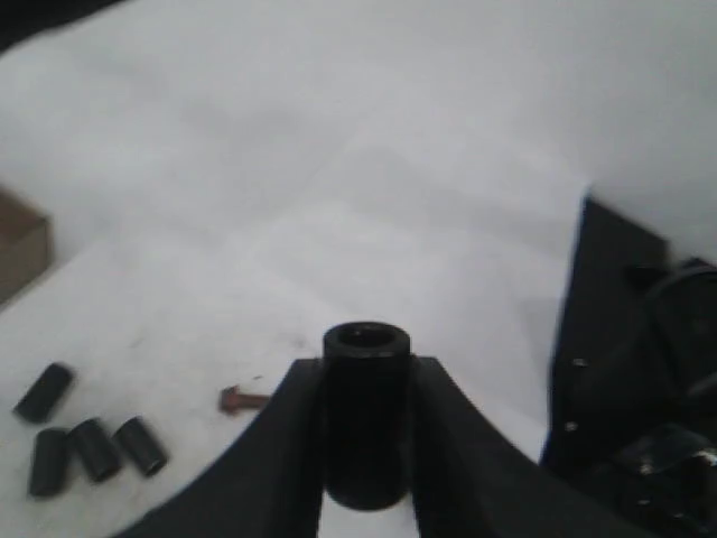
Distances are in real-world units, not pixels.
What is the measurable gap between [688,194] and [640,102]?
0.375ft

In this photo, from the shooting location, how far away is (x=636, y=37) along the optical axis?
53.3 cm

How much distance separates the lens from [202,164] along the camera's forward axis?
60.8cm

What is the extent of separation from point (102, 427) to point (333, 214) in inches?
13.03

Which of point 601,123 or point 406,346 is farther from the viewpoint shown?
point 601,123

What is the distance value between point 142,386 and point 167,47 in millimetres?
487

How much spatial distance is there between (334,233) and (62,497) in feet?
1.146

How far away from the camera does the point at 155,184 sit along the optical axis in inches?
22.01

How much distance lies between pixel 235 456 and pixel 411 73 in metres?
0.593

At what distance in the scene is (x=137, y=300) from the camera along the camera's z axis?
1.487 ft

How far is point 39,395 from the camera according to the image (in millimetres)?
355

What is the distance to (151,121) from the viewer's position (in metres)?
0.631

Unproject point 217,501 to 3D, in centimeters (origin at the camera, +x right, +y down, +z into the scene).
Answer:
(-1.7, 3.1, 6.8)

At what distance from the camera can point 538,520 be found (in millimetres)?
63

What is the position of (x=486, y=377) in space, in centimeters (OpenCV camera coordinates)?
(11.2, 11.6, 48.7)

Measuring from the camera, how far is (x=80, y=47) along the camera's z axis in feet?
2.263

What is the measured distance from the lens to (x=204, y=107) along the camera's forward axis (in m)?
0.690

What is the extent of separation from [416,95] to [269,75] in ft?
0.616

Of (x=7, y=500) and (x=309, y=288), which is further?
(x=309, y=288)

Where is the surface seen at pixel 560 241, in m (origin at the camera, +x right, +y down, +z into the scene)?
(0.235, -0.004, 0.648)

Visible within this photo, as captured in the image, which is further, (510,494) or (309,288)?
(309,288)

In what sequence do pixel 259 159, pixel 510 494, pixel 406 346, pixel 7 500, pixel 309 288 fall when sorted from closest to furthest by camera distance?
pixel 510 494, pixel 406 346, pixel 7 500, pixel 309 288, pixel 259 159

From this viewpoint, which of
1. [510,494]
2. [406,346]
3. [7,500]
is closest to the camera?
[510,494]
